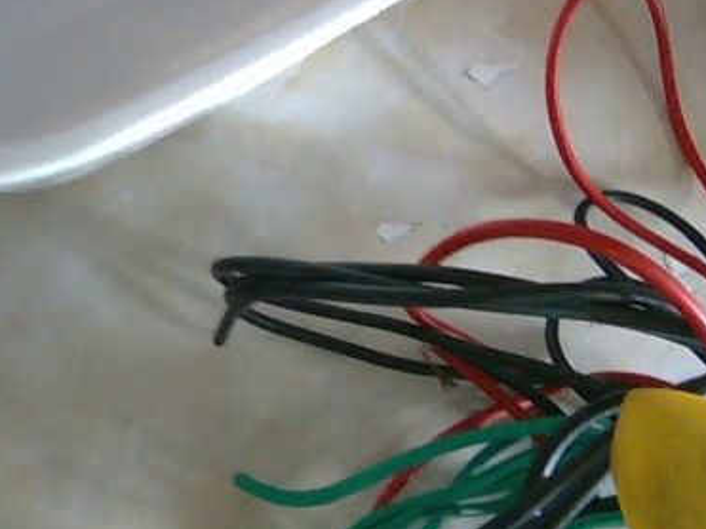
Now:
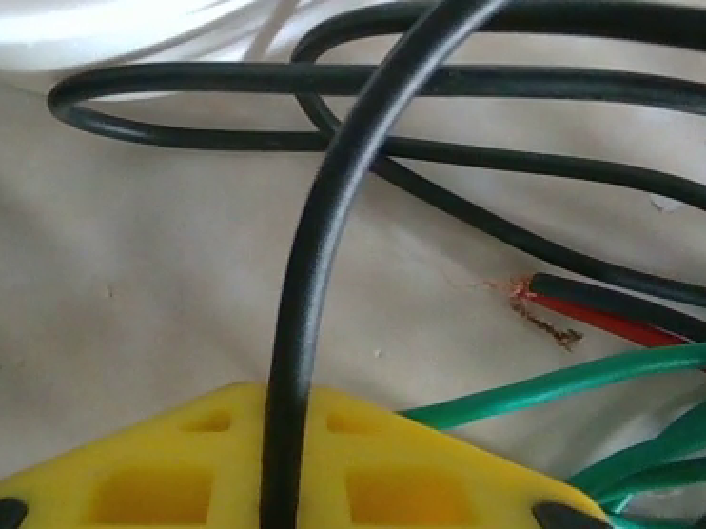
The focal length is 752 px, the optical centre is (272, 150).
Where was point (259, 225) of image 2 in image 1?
[117, 269]
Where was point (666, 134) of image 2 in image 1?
[387, 190]
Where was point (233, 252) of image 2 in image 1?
[99, 288]
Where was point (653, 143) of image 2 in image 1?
[378, 197]
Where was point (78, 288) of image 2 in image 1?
out of view
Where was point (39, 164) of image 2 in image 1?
out of view
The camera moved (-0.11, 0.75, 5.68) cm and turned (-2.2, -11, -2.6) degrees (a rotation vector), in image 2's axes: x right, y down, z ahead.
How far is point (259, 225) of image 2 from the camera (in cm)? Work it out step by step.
In image 1: (117, 269)
Lens distortion: small
Without the rotation = (117, 269) rotated by (2.2, 11, 2.6) degrees = (259, 234)
Shift in y = 234 - 225 = 9 px, too small to triangulate
Depth ~ 11.5 cm
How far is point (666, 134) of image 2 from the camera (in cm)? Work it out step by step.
In image 1: (387, 190)
Lens distortion: small
Without the rotation = (387, 190) rotated by (2.2, 11, 2.6) degrees = (539, 171)
Shift in x = 539 - 666 = -127 px
Pixels from centre = 539 - 272 = 267 px
Depth = (focal length * move right - pixels from centre * move ahead) / shift = (752 * (-0.11) - 267 * 5.68) / (-127) = (-82.72 - 1516.56) / (-127) = -1599.28 / (-127) = 12.6 cm
